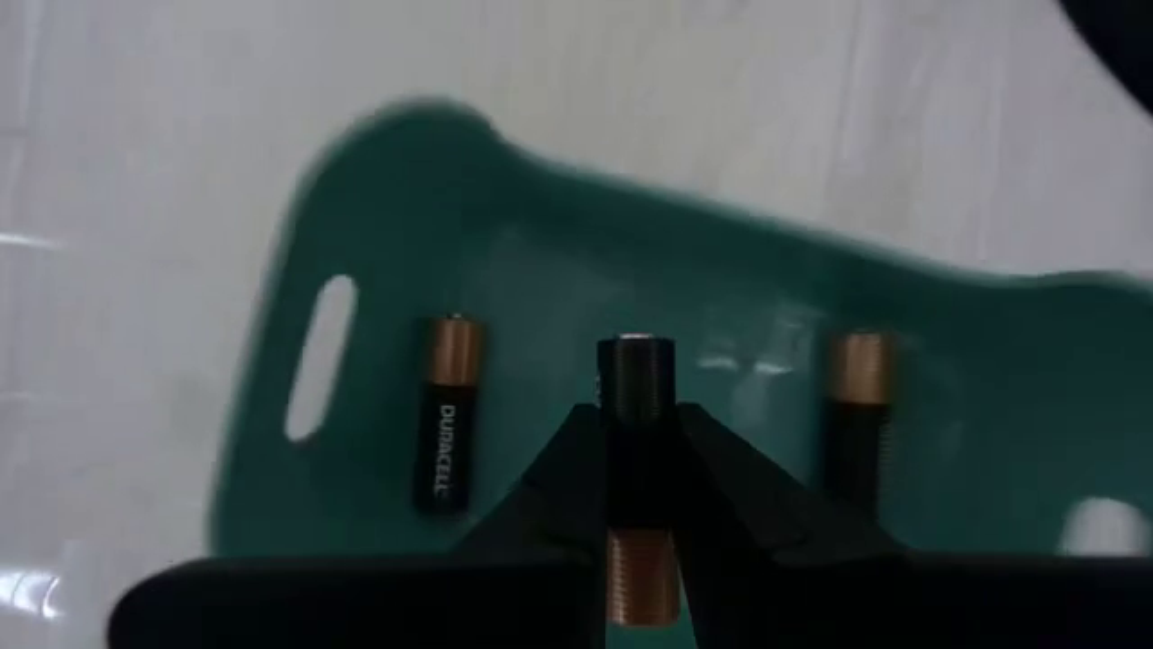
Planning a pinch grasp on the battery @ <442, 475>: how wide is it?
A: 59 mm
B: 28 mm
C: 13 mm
C
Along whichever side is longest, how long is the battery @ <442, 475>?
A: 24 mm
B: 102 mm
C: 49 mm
C
